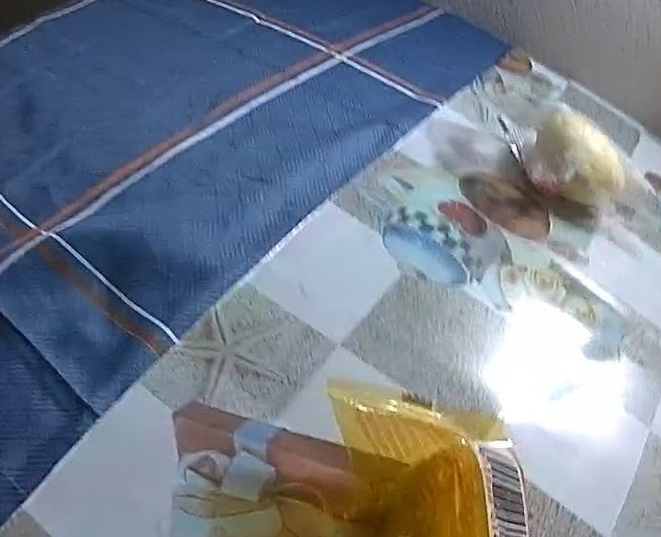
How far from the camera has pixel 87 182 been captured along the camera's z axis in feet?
0.843

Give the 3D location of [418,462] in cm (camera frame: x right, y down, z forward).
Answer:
(2.5, 5.3, 15.3)

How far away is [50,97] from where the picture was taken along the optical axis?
300 mm

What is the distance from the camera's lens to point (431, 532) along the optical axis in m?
0.137

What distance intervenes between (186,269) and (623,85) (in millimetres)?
359

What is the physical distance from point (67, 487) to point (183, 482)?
0.040 m

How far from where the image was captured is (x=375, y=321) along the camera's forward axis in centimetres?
23.0

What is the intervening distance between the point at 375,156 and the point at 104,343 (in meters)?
0.166

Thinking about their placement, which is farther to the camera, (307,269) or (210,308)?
(307,269)

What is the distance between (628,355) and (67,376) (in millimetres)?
244

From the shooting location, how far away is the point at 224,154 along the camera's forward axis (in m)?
0.281

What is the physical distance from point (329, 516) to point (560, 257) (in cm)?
17.9

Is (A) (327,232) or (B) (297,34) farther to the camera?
(B) (297,34)

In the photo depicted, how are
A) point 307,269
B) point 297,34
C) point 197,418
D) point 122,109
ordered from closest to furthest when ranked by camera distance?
point 197,418, point 307,269, point 122,109, point 297,34

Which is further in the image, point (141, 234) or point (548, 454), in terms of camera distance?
point (141, 234)

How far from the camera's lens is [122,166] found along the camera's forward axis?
0.267m

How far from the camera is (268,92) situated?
0.323 meters

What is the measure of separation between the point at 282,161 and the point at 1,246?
0.454 feet

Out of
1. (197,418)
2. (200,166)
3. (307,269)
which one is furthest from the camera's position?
(200,166)

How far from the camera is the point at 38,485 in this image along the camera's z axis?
16.5cm

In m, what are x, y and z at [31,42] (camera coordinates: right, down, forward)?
(-0.200, -0.169, 0.342)

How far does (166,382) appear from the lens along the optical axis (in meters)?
0.198

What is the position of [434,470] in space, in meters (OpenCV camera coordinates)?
(0.029, 0.055, 0.149)
